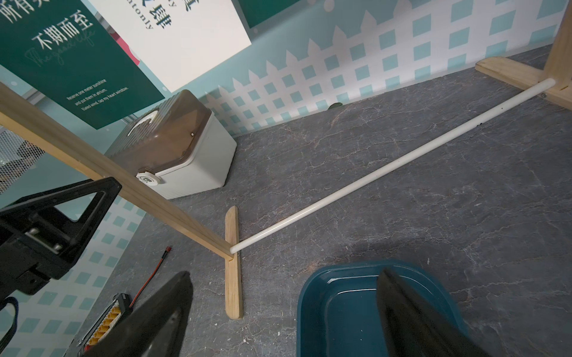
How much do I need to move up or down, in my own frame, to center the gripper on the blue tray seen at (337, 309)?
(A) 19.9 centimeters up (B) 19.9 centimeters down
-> (B) 19.9 centimeters down
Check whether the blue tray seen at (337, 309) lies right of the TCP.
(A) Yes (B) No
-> (A) Yes
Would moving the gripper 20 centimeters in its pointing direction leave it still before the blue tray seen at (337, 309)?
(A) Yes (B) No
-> (B) No
